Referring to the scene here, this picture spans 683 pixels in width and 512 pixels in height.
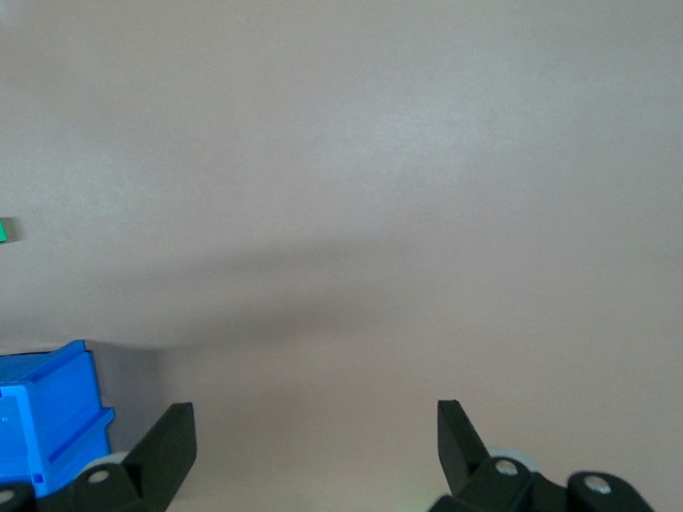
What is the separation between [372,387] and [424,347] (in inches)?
3.99

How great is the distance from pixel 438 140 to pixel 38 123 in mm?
566

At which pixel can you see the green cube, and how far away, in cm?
(1, 232), 60.7 cm

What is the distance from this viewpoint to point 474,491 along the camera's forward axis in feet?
0.317

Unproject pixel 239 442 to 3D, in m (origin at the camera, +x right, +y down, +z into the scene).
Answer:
(-0.168, 0.297, 0.660)

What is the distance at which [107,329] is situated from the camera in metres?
0.635

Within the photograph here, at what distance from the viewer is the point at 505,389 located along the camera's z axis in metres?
0.627

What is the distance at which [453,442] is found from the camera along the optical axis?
126mm

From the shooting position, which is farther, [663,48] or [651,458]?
[651,458]

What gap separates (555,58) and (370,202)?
1.013 feet

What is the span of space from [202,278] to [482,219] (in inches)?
16.45

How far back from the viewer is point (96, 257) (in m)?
0.615

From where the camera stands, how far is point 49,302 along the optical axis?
63.1cm

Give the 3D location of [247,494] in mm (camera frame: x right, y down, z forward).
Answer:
(-161, 391, 677)

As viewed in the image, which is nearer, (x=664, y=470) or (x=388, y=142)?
(x=388, y=142)

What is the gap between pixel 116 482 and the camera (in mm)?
101

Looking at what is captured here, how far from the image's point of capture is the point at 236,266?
1.998ft
